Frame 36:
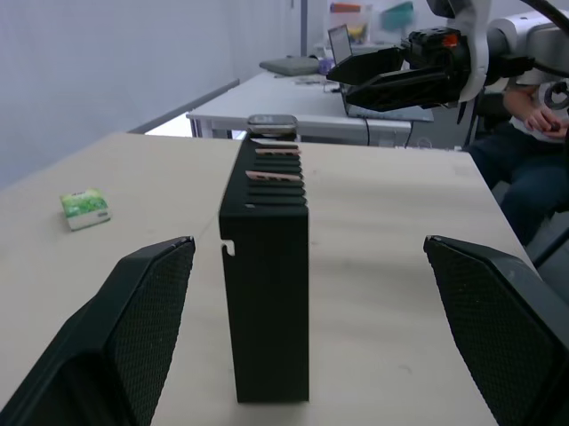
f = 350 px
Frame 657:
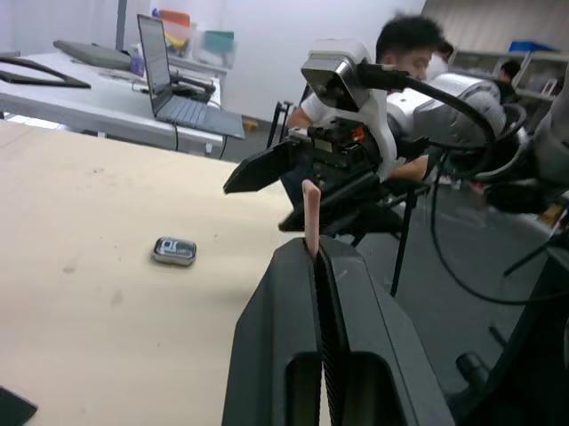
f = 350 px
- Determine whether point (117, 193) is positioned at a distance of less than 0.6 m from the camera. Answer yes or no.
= yes
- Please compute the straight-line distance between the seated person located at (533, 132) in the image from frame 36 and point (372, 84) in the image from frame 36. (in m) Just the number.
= 1.006
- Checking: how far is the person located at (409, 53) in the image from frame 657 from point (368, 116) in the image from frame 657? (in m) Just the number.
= 0.764
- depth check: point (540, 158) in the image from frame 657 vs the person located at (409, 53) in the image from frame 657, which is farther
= person located at (409, 53) in the image from frame 657
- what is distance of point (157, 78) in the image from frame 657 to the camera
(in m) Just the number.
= 0.874
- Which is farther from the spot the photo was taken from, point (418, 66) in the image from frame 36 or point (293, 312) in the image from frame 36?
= point (418, 66) in the image from frame 36
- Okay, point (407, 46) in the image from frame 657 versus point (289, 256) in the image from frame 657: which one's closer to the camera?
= point (289, 256) in the image from frame 657
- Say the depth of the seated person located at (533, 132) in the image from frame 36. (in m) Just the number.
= 1.025
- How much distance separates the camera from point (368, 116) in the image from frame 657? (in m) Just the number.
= 0.256
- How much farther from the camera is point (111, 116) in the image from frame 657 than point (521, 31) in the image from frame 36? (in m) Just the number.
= 0.489
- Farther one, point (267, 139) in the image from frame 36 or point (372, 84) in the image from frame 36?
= point (372, 84) in the image from frame 36
